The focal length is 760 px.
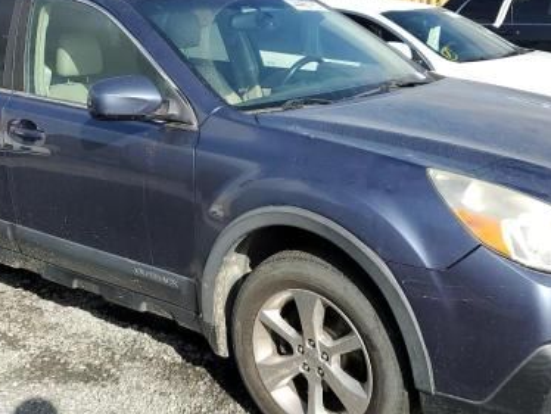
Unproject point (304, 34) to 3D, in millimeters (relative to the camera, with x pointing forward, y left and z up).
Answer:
(3754, -141, 844)

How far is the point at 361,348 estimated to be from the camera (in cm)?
261

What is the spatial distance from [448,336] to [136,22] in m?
1.87

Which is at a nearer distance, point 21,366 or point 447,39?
point 21,366

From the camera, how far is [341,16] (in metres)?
4.20

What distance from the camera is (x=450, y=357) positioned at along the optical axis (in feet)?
7.76

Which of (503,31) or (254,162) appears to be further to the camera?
(503,31)

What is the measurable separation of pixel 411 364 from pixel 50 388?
5.84 feet

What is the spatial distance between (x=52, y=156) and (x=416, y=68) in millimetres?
1883

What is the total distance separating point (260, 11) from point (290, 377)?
183 centimetres

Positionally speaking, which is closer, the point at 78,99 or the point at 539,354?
the point at 539,354

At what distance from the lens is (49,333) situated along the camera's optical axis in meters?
4.01

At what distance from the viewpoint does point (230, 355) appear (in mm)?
3291

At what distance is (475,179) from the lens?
2390mm

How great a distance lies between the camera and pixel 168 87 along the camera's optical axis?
10.1ft

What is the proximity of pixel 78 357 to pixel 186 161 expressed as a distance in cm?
134

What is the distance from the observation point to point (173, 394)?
3348 millimetres

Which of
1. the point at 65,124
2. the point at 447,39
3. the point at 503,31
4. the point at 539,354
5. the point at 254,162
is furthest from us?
the point at 503,31

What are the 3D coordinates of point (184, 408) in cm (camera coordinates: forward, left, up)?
(323, 39, -86)

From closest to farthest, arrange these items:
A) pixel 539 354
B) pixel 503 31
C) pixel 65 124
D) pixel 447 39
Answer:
pixel 539 354 → pixel 65 124 → pixel 447 39 → pixel 503 31

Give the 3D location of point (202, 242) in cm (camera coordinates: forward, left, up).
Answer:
(297, 28, -14)

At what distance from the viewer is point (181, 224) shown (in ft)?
9.93

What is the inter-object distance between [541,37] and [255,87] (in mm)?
7276
